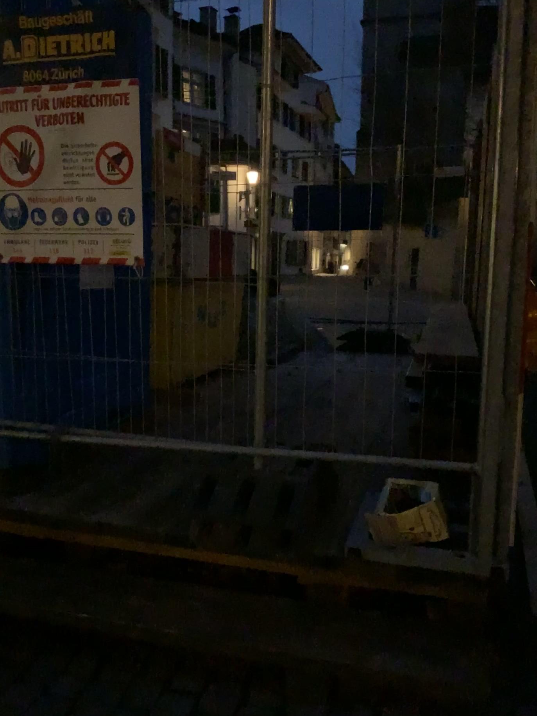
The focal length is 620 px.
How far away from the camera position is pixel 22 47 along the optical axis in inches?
84.1

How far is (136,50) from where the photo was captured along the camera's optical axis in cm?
204

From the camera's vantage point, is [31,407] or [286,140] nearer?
[286,140]

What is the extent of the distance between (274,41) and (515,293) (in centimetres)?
106

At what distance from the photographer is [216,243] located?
3.84m

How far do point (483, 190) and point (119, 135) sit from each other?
3.96ft

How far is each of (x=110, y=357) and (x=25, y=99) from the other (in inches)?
37.6

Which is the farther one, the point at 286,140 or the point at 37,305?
the point at 37,305

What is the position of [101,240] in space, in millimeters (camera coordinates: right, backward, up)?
(-586, -2187, 414)

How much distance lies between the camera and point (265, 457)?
2139mm

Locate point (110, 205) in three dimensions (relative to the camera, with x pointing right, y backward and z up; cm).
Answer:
(-55, -216, 53)

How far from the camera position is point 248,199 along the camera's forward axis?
204 centimetres

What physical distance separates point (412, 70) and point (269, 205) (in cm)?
59

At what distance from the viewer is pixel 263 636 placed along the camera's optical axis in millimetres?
1911

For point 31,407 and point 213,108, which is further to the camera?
point 31,407

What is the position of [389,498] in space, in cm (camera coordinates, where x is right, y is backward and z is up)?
(46, -242, -54)

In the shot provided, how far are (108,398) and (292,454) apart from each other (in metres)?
0.73

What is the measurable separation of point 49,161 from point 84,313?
1.80 feet

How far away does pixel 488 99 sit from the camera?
1775 mm

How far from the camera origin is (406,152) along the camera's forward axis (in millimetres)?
1883

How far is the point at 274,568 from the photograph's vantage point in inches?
80.5
